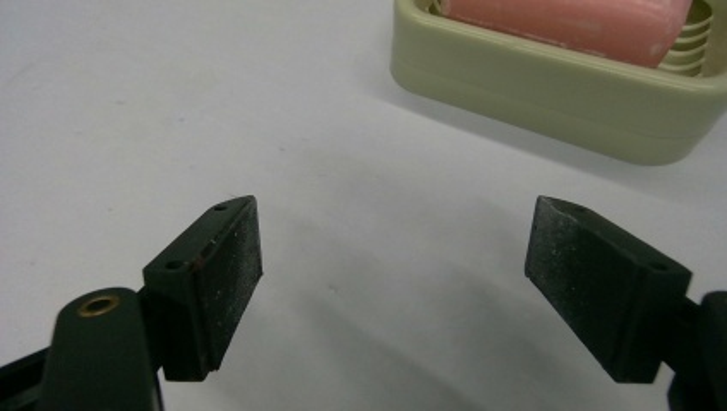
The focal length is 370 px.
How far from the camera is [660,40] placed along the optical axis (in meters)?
0.114

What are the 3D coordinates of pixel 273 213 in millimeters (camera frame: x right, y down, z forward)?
(-33, 3, 138)

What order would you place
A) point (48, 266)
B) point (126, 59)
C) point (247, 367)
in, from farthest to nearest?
point (126, 59) → point (48, 266) → point (247, 367)

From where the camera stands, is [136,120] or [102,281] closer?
[102,281]

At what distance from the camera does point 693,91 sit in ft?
0.365

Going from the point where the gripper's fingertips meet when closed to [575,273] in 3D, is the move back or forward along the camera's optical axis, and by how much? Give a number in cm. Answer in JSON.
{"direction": "back", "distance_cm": 3.2}

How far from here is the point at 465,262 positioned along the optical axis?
0.121 metres

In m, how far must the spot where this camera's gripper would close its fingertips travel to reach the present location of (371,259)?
0.018

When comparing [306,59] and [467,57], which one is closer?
[467,57]

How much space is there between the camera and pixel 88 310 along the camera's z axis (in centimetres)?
6.1

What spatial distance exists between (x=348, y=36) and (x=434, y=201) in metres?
0.105

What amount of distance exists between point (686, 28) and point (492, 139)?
3.50 inches

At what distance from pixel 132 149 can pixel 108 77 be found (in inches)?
2.26

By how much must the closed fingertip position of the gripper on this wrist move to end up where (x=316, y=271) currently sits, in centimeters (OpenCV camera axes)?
(-2.4, 1.6, 1.2)

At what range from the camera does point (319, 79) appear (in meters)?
0.173

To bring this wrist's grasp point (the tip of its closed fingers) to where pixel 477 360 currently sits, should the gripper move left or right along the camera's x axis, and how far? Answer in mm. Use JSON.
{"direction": "right", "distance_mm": 24}

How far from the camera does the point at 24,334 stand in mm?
121

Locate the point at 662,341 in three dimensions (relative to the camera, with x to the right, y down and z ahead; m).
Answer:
(0.053, 0.024, 0.066)

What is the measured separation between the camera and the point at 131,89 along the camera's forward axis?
0.182 m

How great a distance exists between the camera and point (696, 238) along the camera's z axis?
119mm

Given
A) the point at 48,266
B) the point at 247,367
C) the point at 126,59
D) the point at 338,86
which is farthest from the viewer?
the point at 126,59

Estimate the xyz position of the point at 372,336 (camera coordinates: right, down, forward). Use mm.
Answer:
(3, 40, 112)

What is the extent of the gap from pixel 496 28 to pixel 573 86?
34 millimetres

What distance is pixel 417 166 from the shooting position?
0.469 ft

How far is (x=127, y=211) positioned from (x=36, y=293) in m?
0.039

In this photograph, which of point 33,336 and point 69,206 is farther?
point 69,206

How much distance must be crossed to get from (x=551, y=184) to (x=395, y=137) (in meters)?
0.061
